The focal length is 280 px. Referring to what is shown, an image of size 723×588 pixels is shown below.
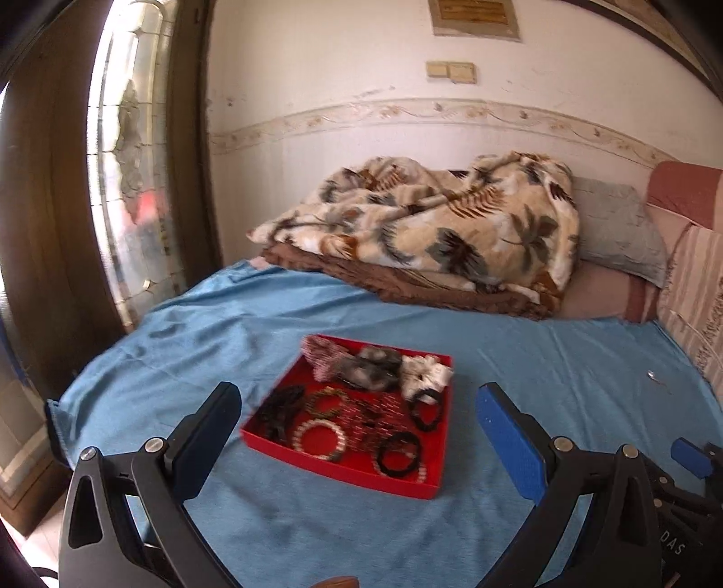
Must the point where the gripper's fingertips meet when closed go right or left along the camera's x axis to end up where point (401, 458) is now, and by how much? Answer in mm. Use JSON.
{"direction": "right", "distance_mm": 51}

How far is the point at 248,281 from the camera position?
2.363ft

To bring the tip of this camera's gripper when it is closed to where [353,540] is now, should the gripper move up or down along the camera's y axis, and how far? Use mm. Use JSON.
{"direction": "down", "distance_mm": 199}

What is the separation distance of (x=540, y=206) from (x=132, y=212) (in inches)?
51.41

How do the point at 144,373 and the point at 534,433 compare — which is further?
the point at 144,373

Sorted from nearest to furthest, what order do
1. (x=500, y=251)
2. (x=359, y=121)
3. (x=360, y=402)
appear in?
(x=360, y=402), (x=500, y=251), (x=359, y=121)

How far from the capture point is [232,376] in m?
0.426

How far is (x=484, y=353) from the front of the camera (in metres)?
0.478

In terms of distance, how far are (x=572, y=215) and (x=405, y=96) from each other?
0.681 meters

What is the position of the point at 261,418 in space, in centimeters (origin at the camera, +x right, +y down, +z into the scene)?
(-12.3, 14.5, 31.2)

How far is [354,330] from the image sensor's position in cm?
55.4

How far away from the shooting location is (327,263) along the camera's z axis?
0.782 meters

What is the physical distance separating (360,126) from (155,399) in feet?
3.302

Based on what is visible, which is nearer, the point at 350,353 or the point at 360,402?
the point at 360,402

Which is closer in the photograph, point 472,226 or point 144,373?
point 144,373

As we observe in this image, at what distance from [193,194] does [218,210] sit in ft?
0.586

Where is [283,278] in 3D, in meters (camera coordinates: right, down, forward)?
(-0.207, -0.064, 0.733)

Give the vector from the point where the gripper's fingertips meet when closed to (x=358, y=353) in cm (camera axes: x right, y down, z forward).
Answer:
(-0.2, 5.1, 33.5)

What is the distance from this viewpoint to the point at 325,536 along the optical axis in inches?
7.88

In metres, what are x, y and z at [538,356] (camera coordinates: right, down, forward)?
(0.351, 0.106, 0.452)

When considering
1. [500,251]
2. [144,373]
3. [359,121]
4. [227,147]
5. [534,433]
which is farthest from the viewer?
[227,147]

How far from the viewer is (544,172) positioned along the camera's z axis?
557mm

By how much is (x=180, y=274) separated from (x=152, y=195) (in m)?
0.373

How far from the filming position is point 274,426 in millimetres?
298

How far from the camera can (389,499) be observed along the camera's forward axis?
24.4cm

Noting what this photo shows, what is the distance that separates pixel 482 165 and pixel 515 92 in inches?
13.67

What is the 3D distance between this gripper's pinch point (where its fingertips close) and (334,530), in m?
0.210
